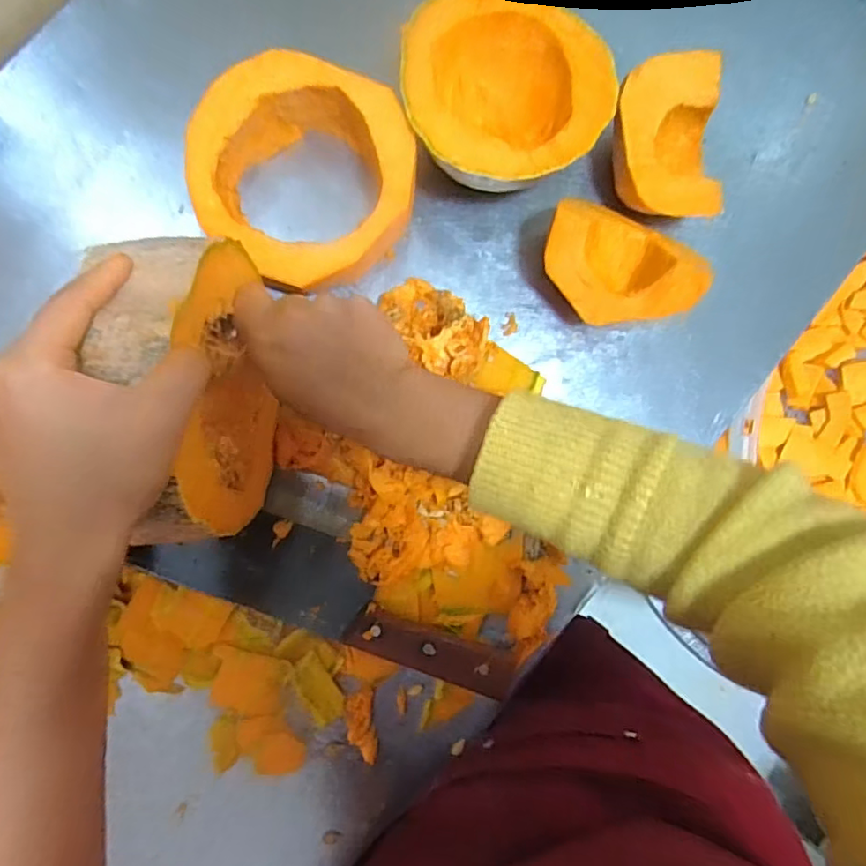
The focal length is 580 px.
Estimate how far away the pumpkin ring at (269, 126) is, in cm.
41.4
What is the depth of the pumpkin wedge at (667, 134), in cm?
43.6
